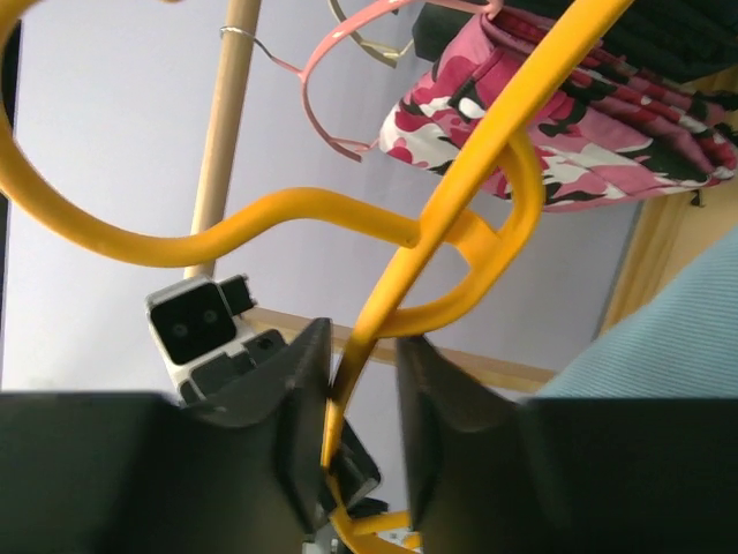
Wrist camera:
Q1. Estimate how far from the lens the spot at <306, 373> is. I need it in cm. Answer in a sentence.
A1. From where the picture was taken, the spot at <306, 373> is about 9.6 centimeters away.

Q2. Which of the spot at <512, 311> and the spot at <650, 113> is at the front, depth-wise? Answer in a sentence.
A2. Out of the spot at <512, 311> and the spot at <650, 113>, closest to the camera is the spot at <650, 113>.

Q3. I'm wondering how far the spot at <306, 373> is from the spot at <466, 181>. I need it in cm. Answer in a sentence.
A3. The actual distance between the spot at <466, 181> and the spot at <306, 373> is close to 5.3 centimeters.

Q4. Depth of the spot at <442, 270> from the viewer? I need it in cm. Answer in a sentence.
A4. Looking through the camera, the spot at <442, 270> is about 71.8 centimeters away.

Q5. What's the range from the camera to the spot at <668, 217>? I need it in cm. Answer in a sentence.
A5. From the lens, the spot at <668, 217> is about 57.4 centimeters away.

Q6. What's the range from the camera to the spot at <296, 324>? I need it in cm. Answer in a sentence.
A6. In this image, the depth of the spot at <296, 324> is roughly 46.0 centimeters.

